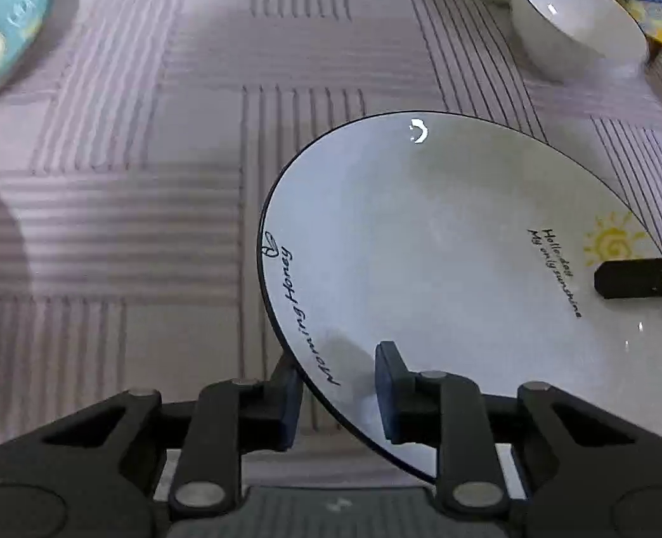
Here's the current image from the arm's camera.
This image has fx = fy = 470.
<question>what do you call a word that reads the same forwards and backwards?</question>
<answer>a palindrome</answer>
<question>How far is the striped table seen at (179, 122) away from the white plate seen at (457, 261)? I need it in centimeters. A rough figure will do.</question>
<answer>about 18cm</answer>
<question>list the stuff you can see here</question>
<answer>plate, white bowl, striped cloth, black gripper, part of a teal item</answer>
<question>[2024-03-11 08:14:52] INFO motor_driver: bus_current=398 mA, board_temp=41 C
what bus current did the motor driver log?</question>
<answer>the motor driver logged a bus current of 398 mA.</answer>
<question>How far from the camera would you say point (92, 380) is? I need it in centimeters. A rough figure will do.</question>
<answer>about 20cm</answer>
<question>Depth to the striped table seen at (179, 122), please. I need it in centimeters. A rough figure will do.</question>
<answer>about 27cm</answer>
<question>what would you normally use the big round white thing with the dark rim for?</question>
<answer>serving food</answer>
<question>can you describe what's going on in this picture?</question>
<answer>a black two-fingered gripper is at the edge of a white plate with a dark rim, handwritten-style lettering and a yellow sun on it. the plate is over a pale surface covered in a striped pattern. a white bowl and parts of some colorful items show at the top corners.</answer>
